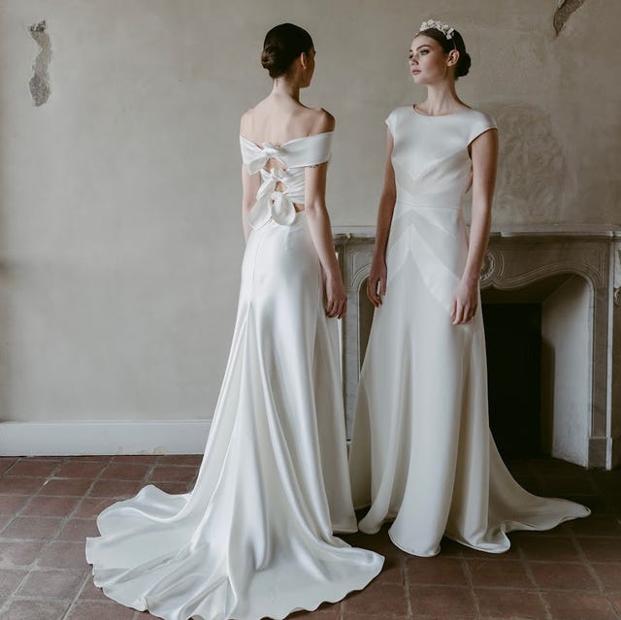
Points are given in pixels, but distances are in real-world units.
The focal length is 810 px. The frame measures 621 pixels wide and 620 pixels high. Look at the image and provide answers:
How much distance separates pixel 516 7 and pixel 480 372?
7.22ft

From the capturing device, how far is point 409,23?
440cm

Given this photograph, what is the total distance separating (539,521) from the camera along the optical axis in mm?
3678

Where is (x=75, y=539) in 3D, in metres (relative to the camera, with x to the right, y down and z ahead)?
(-1.02, 0.99, 3.48)

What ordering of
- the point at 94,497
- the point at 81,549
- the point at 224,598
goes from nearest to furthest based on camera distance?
1. the point at 224,598
2. the point at 81,549
3. the point at 94,497

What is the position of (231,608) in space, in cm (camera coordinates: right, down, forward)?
(-28, 104, 281)

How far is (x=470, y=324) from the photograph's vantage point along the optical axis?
335 centimetres

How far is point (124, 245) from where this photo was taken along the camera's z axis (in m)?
4.57

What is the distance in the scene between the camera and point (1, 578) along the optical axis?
3.13 meters

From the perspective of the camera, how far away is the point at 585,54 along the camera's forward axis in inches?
175

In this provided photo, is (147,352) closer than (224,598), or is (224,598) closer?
(224,598)

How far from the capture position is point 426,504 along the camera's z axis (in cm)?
334

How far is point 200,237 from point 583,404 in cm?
235

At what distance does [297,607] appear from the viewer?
2.86 metres

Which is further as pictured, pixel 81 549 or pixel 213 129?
pixel 213 129

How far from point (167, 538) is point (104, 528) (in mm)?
409

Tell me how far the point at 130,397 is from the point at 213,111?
1708 mm

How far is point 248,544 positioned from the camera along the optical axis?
308 centimetres

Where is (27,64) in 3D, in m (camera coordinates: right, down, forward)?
(-1.55, -1.35, 4.42)

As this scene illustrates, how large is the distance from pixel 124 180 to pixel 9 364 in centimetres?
126

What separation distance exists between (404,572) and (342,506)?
1.31 ft

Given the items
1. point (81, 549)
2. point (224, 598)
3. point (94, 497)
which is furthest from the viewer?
point (94, 497)

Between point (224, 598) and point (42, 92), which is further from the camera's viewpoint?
point (42, 92)
